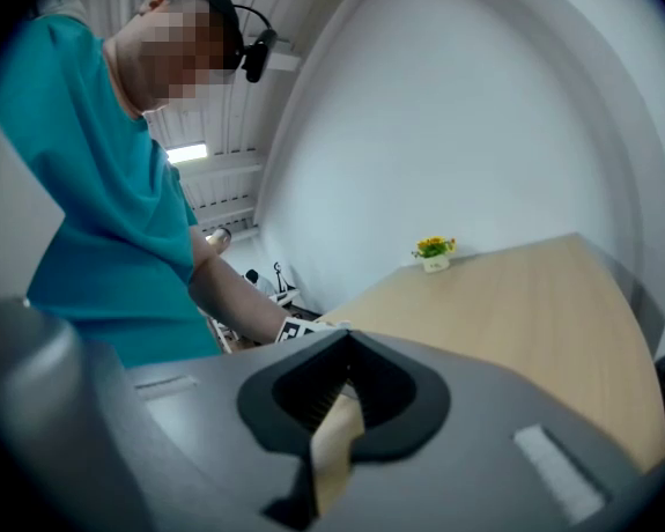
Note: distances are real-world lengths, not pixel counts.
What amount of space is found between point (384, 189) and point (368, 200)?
165 millimetres

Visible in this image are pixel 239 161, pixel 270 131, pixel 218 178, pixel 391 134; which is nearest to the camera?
pixel 391 134

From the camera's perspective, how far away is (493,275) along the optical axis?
0.454 metres

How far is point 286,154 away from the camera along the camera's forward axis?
5.905ft

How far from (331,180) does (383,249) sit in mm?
724

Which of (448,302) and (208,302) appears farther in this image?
(448,302)

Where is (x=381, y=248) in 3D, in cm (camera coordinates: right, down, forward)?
(34.9, -12.7, 122.0)

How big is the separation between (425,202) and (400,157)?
0.950 feet

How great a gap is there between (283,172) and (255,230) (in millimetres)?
2858

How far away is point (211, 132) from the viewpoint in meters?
1.541

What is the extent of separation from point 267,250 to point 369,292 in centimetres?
377.5

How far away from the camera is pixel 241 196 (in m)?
3.528

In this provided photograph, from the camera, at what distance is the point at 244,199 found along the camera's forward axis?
3.676 m

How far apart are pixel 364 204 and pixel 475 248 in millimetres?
769

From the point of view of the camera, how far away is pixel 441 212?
767 mm

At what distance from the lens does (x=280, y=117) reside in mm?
1444

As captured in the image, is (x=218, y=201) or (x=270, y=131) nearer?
(x=270, y=131)

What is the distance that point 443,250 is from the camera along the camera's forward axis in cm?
69.8

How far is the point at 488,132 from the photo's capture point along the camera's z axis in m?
0.428

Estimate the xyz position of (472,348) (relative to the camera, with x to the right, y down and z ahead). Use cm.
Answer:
(26.5, 16.7, 26.4)

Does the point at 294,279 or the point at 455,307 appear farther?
the point at 294,279

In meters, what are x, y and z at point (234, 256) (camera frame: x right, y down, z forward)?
(-2.665, -0.232, 4.459)

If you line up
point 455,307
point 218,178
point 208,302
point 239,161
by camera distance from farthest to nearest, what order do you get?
point 218,178 > point 239,161 > point 455,307 > point 208,302
